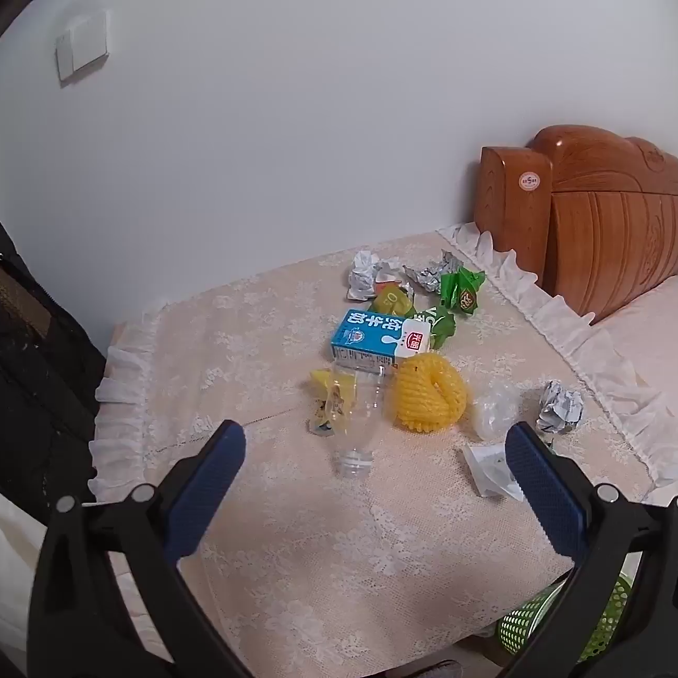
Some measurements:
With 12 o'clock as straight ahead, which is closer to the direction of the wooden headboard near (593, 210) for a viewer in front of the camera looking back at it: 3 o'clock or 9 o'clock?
9 o'clock
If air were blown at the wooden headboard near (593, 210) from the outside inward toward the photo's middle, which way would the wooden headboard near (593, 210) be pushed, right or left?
left
